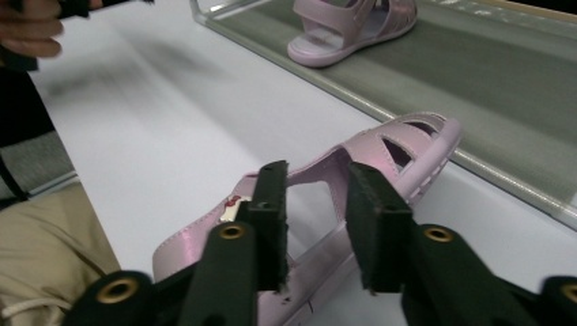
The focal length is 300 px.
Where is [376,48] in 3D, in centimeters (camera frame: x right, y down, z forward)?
(9.7, -12.7, 32.6)

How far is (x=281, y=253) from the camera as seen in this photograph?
0.070 meters

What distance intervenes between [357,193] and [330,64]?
24.0 cm

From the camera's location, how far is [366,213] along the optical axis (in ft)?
0.257

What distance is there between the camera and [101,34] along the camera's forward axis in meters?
0.422

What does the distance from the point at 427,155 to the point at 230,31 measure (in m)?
0.321

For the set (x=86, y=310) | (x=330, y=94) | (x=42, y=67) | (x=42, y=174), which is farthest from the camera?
(x=42, y=174)

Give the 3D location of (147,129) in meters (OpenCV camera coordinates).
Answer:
(-0.127, -0.030, 0.267)

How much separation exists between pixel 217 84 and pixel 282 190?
0.836ft

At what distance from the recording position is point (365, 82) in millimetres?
283

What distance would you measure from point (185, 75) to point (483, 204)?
30.0 cm

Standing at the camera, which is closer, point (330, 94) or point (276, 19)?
point (330, 94)

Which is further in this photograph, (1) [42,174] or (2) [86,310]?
(1) [42,174]

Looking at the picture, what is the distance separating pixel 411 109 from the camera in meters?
0.250

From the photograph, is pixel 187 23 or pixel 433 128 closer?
pixel 433 128

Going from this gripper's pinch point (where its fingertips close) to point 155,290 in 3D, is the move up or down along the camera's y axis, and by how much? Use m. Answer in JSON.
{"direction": "down", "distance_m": 0.017}

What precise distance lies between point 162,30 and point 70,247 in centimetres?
29.8

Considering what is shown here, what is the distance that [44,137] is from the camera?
49.22 inches

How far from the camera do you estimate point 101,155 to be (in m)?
0.249

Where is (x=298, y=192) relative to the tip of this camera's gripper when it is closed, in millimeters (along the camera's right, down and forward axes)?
(-2, 14, 92)

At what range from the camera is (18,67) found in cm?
27.0

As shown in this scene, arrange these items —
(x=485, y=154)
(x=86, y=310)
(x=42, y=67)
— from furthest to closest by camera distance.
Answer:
(x=42, y=67) > (x=485, y=154) > (x=86, y=310)

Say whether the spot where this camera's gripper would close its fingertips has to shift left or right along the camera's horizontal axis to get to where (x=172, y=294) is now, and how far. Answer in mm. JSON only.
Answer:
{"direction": "left", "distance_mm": 31}

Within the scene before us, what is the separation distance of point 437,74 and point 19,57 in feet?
1.267

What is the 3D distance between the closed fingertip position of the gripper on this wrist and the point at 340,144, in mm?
41

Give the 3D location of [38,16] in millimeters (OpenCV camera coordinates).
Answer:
(-212, -125, 251)

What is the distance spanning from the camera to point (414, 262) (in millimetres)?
65
